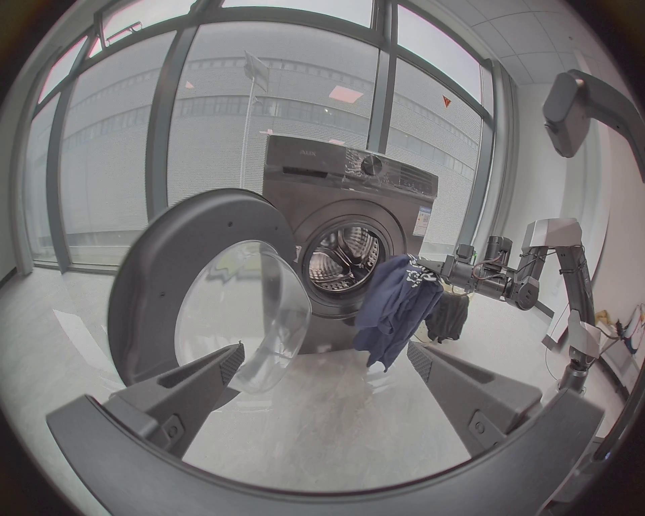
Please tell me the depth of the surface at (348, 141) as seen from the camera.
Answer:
It's about 113 centimeters away.
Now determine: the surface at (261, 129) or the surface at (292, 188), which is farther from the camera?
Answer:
It would be the surface at (261, 129).
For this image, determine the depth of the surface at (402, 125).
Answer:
111 centimeters, roughly.
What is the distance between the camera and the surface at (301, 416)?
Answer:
Roughly 49 centimeters.
